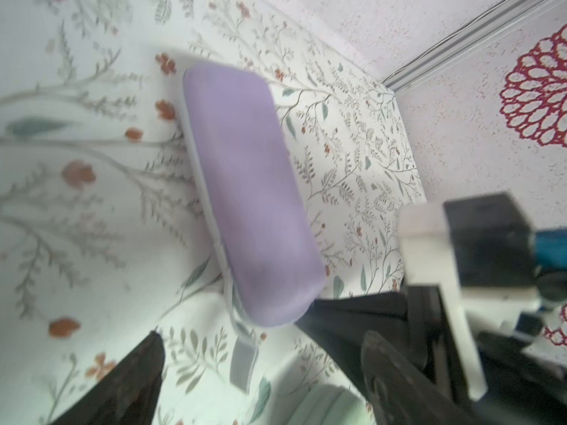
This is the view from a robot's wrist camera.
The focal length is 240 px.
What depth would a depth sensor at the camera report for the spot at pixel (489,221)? About 104 mm.
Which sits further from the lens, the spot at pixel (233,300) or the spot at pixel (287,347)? The spot at pixel (287,347).
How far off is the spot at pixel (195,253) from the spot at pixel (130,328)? About 50 mm.
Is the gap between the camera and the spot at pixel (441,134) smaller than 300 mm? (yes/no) No.
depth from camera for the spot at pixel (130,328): About 119 mm.
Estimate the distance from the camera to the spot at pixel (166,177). About 150 mm.
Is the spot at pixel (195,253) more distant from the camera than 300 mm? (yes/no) No.
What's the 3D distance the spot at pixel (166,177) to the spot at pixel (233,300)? About 85 mm.
